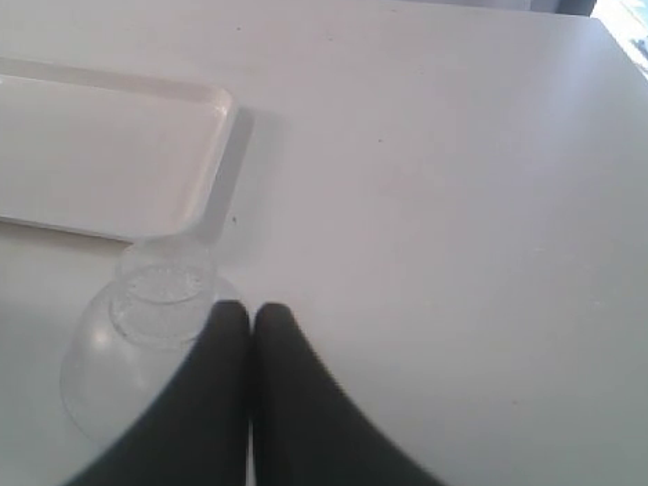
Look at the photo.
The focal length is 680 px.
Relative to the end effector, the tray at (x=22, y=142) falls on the left.
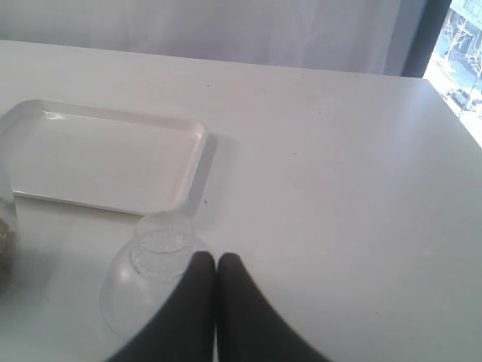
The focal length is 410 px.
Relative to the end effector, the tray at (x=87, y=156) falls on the left.
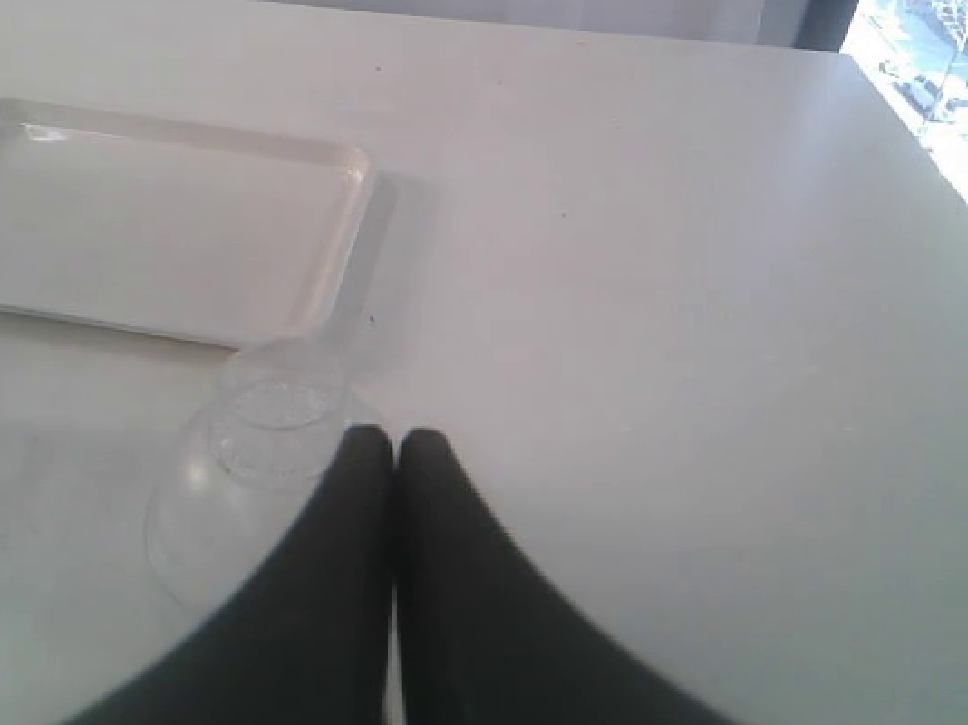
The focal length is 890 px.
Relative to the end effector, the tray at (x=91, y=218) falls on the left.
